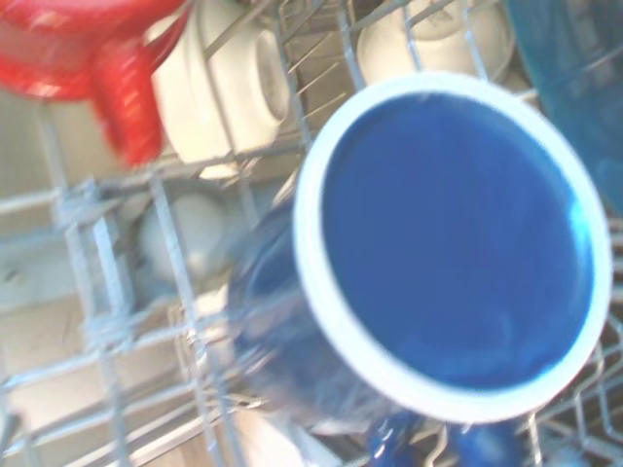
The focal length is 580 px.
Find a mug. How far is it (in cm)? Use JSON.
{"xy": [454, 244], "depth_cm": 14.6}
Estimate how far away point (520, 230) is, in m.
0.151
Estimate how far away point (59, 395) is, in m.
0.505
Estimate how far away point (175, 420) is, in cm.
56.2
